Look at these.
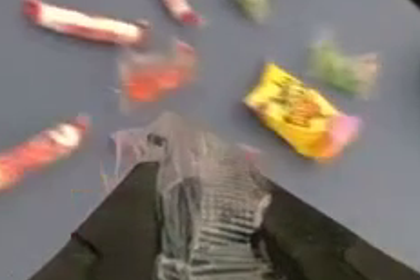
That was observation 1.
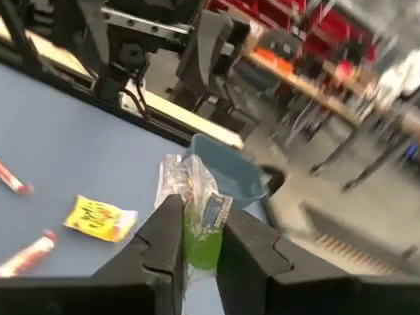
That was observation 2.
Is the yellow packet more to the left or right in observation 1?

right

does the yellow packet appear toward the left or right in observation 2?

left

